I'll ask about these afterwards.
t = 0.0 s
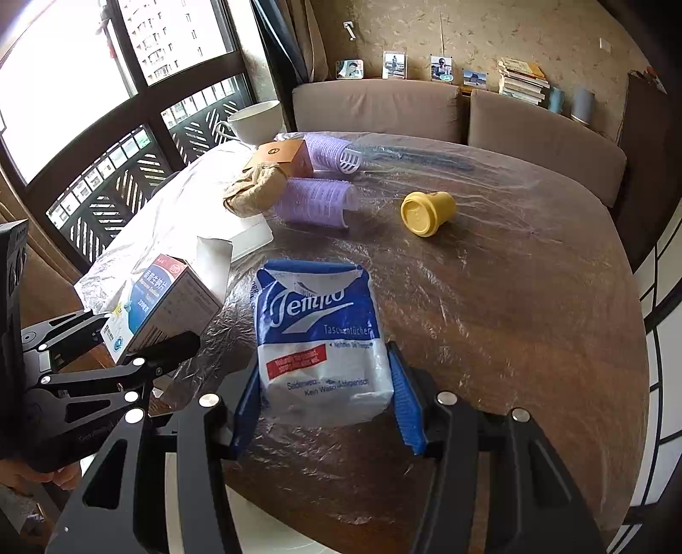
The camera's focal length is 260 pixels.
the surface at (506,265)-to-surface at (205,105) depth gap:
90 cm
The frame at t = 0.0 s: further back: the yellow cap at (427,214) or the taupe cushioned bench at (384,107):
the taupe cushioned bench
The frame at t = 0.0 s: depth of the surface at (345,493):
11 cm
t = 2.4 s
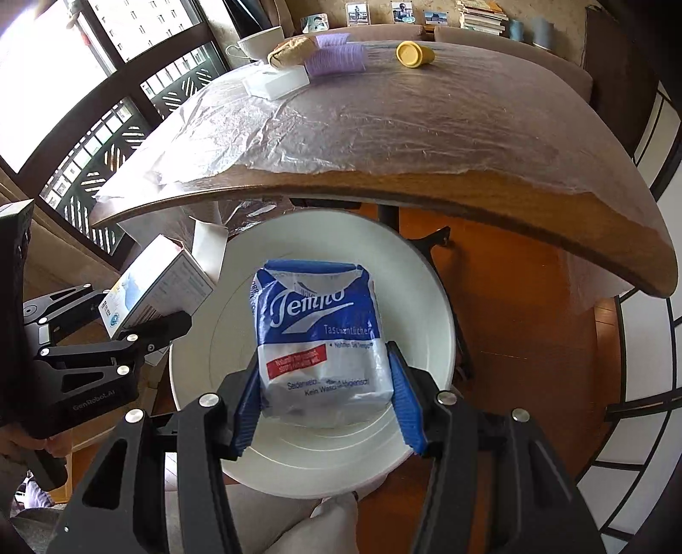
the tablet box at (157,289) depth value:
14 cm
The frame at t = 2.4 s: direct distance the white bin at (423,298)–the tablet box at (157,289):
20 cm
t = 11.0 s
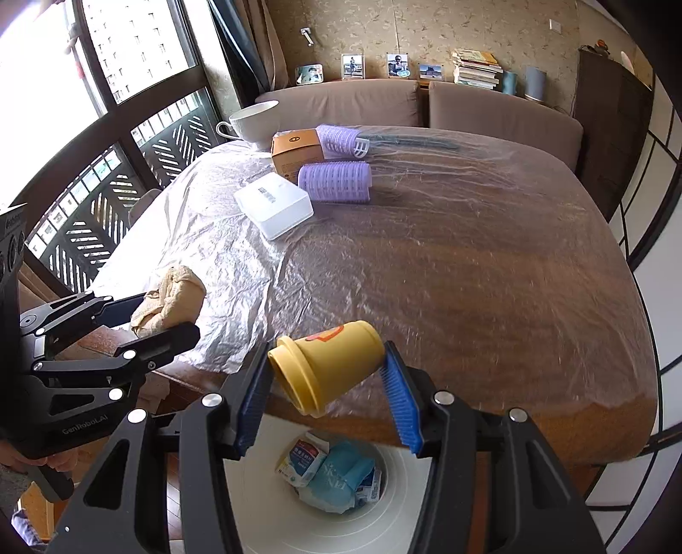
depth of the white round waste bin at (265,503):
28 cm
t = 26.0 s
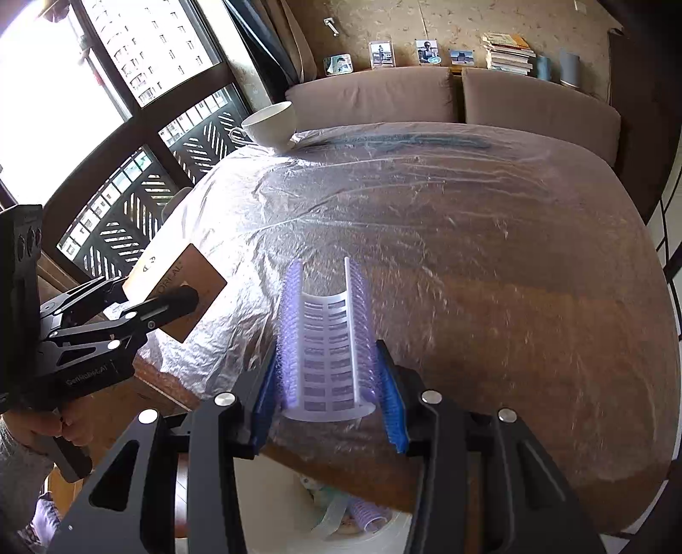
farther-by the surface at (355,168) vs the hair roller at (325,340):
18 cm
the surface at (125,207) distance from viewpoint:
89 cm
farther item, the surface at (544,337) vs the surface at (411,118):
the surface at (411,118)
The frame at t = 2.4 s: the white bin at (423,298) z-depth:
22 cm
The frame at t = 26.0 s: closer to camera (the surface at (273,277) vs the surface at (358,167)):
the surface at (273,277)
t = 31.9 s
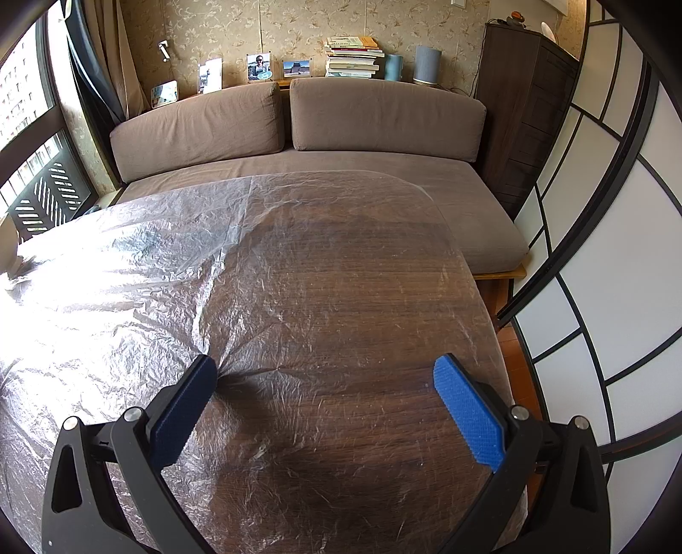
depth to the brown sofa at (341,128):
96 cm
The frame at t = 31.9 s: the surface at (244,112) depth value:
88 cm
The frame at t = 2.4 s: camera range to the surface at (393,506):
61 cm
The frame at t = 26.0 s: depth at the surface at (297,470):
13 cm
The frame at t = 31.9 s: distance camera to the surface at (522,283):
88 cm
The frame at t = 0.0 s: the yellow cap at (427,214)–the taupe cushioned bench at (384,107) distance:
121 cm
